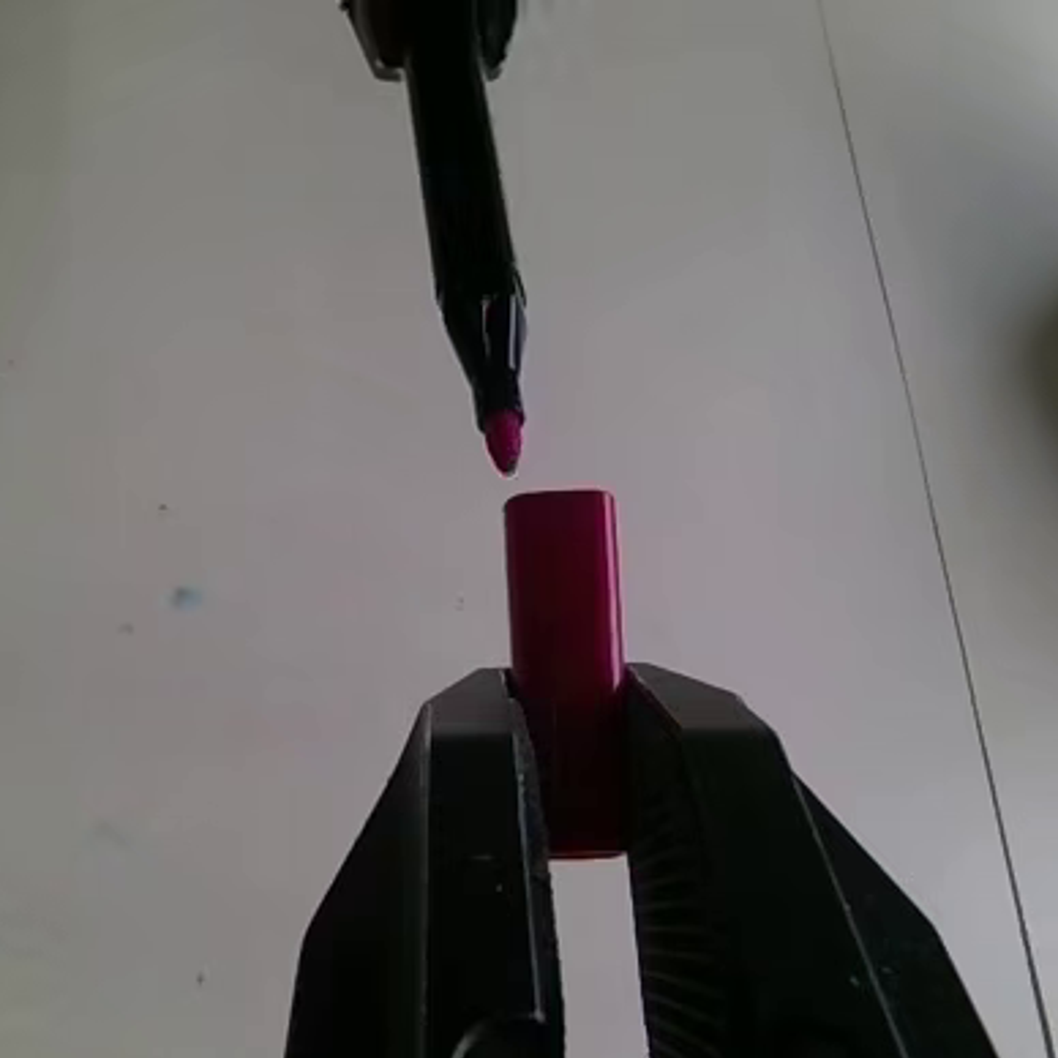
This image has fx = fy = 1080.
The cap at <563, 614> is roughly 1.0 cm across.
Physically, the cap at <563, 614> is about 3.4 cm in length.
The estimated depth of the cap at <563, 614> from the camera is 9.8 cm.
